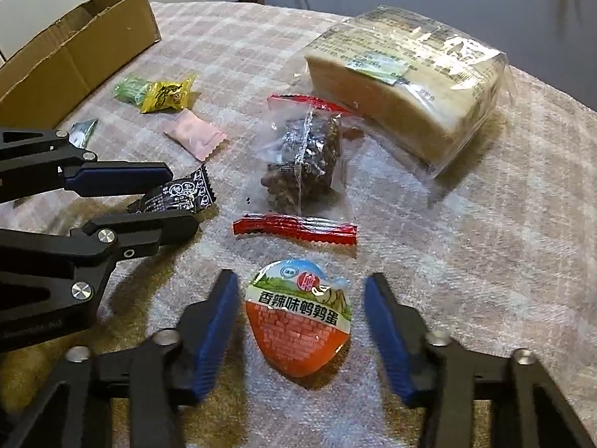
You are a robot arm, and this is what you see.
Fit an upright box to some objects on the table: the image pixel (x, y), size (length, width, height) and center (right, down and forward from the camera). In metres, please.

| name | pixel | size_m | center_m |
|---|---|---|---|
| orange snack packet | [299, 320] | [0.040, 0.039, 0.018] | [0.000, 0.035, 0.114] |
| clear snack packet | [295, 188] | [0.073, 0.054, 0.026] | [0.001, -0.030, 0.144] |

